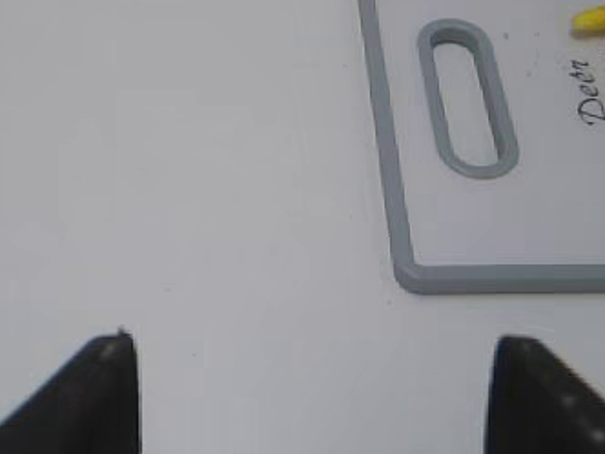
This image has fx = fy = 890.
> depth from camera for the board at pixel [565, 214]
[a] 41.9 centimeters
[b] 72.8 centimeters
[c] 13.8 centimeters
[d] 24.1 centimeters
[a]
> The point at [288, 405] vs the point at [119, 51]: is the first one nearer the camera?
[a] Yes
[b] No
[a]
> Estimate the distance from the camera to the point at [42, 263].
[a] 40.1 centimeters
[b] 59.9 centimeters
[a]
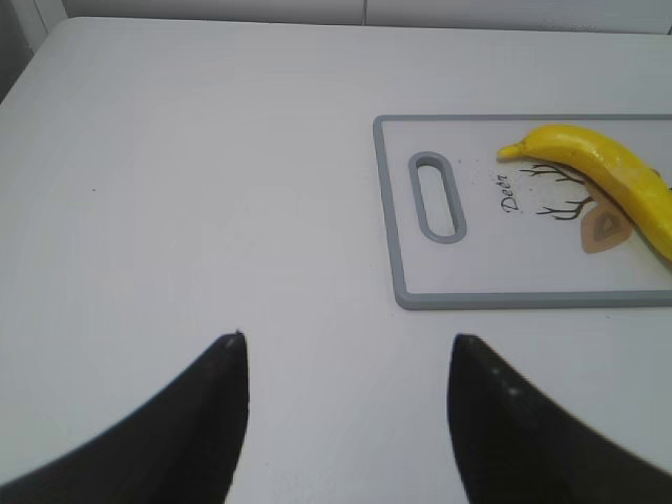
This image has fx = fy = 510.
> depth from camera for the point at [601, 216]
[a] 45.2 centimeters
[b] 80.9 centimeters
[a]
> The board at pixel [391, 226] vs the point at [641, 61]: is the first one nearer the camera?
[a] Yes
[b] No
[a]
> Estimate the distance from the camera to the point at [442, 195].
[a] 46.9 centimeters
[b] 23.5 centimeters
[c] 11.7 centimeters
[a]
